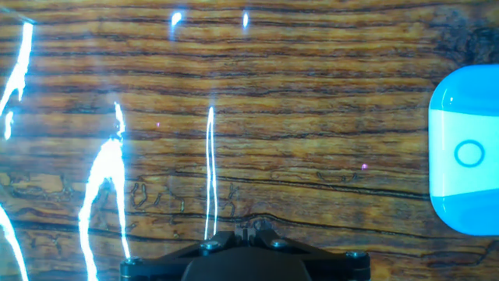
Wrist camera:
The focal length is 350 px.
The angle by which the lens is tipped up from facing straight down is 3°.
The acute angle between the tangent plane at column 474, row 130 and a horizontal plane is 10°.
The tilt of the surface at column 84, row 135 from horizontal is 0°.
